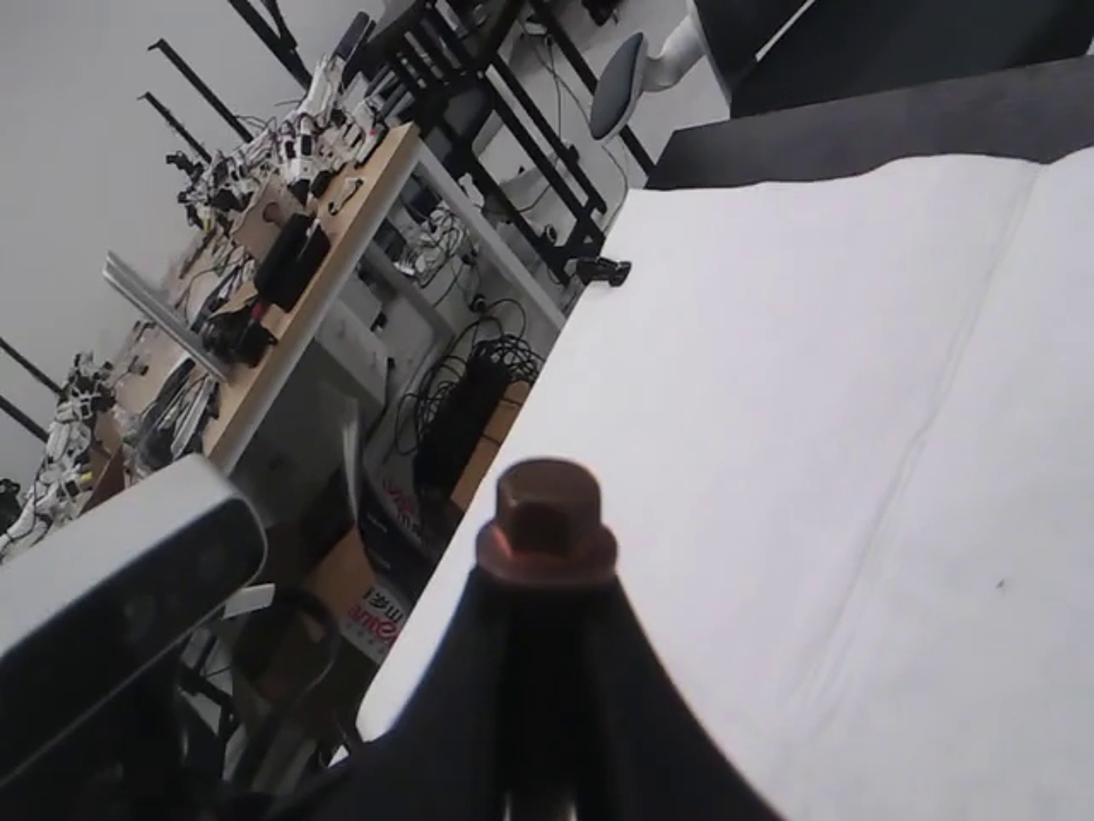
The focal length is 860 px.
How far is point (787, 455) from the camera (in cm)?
51.1
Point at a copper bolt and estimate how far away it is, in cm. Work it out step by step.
Pixel: (544, 539)
Endpoints: (547, 459), (547, 587)
Size in the image = 587 - 459 = 128 px
Actual size ≈ 1.6 cm
Distance = focal length × actual size / size in the image = 860 × 1.6 / 128 = 10.8 cm
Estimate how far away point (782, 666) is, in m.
0.43
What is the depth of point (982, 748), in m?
0.35
